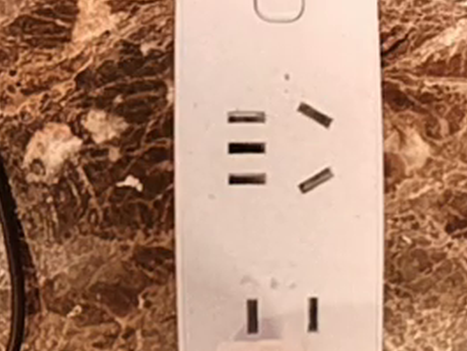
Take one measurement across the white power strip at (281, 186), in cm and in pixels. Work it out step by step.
Real span ≈ 4.3 cm
Endpoints: (176, 188), (380, 185)
Span in pixels = √((380 - 176)² + (188 - 185)²) = 204 px
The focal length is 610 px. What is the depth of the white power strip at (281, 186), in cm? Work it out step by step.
Distance = focal length · real span / span in pixels = 610 · 4.3 / 204 = 12.9 cm
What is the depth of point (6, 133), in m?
0.146
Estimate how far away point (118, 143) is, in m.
0.148
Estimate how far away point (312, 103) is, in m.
0.124
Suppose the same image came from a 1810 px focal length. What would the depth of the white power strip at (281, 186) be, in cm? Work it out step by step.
Distance = focal length · real span / span in pixels = 1810 · 4.3 / 204 = 38.2 cm
